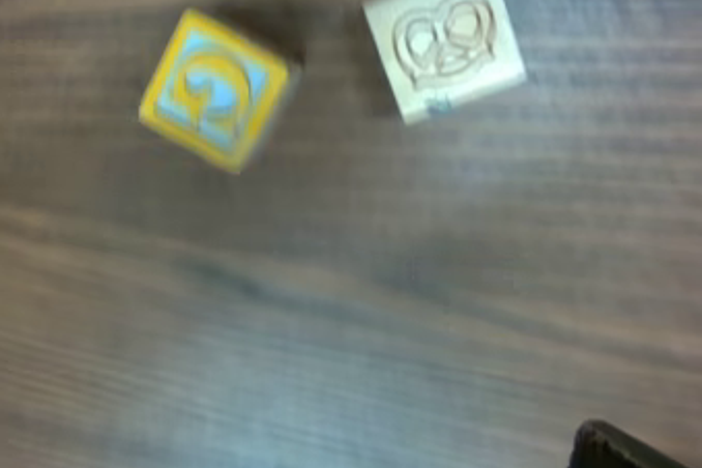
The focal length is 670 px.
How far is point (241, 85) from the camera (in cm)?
16.5
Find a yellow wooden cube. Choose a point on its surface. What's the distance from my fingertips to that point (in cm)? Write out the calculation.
Where the fingertips would meet: pixel (265, 457), depth ≈ 9.5 cm
Yellow wooden cube: pixel (220, 88), depth ≈ 16.6 cm
Forward = object depth - fingertip depth = 16.6 - 9.5 = 7.1 cm
Right of the fingertips ≈ -1.1 cm
Down from the fingertips ≈ -6.5 cm
Straight-line distance = √(forward² + right² + down²) = √(7.1² + (-1.1)² + (-6.5)²) = 9.7 cm
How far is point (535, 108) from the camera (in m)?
0.184
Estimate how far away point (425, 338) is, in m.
0.204
